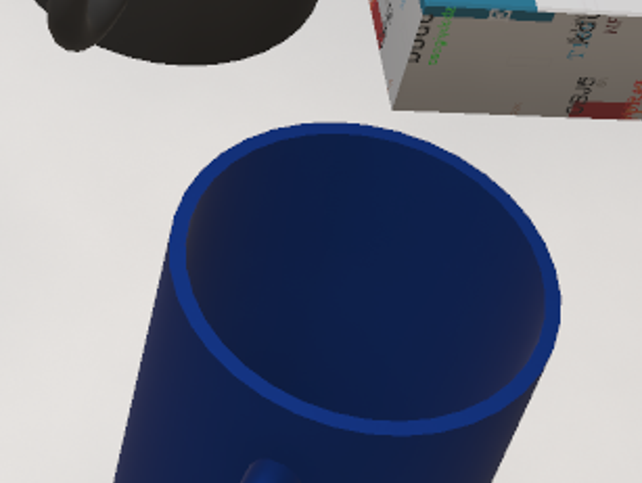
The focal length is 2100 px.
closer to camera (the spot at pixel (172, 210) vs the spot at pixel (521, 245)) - The spot at pixel (521, 245)
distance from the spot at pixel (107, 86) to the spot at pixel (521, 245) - 7 inches
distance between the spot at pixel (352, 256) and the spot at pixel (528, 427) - 4 inches
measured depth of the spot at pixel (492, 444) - 15 inches
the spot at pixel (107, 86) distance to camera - 21 inches
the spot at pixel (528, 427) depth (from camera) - 20 inches
